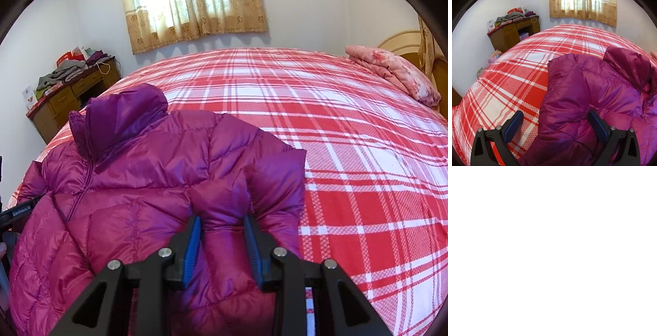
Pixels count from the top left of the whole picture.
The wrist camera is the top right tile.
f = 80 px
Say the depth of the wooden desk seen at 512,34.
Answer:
roughly 994 millimetres
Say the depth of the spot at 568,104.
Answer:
roughly 86 millimetres
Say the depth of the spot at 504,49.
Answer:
roughly 1110 millimetres
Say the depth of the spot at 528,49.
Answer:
roughly 221 millimetres
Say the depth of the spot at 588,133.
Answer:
roughly 80 millimetres
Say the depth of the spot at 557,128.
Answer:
roughly 74 millimetres
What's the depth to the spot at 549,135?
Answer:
roughly 69 millimetres
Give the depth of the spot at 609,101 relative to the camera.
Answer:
roughly 99 millimetres
